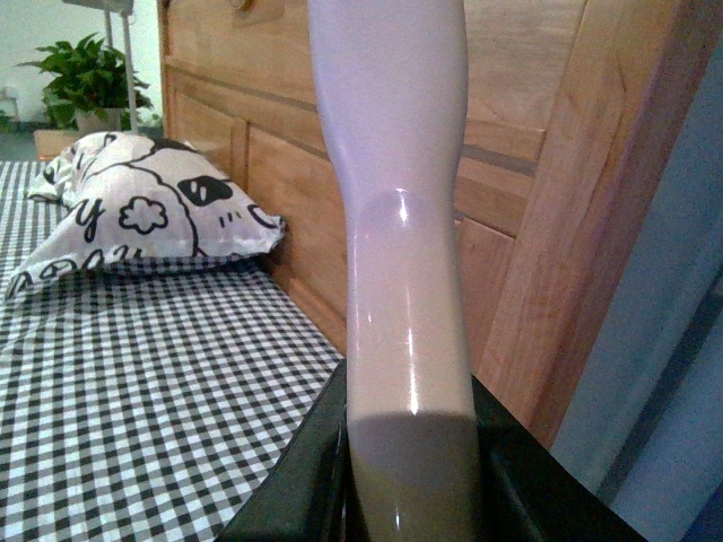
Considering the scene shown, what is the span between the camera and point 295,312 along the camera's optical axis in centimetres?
71.5

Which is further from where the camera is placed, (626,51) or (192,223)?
(192,223)

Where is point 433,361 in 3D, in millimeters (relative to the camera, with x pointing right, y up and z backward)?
(12, -14, -76)

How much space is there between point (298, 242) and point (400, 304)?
64.1 cm

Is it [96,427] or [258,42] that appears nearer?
[96,427]

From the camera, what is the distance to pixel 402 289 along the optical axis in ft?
0.268

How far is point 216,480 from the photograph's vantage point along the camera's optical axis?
41.6 centimetres

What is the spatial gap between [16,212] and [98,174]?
0.367 metres

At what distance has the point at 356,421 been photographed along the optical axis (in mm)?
75

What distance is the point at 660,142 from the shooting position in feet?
0.949

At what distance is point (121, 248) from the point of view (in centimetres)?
66.4

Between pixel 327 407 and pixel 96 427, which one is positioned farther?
pixel 96 427

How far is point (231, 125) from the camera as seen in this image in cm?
87.6

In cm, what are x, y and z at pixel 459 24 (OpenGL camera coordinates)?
(2.3, 6.1, -10.7)

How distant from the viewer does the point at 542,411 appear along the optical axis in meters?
0.370

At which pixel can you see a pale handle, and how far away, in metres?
[397,171], 0.094 metres

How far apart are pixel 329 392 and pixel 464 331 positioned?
28mm

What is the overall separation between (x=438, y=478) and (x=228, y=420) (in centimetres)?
46.0
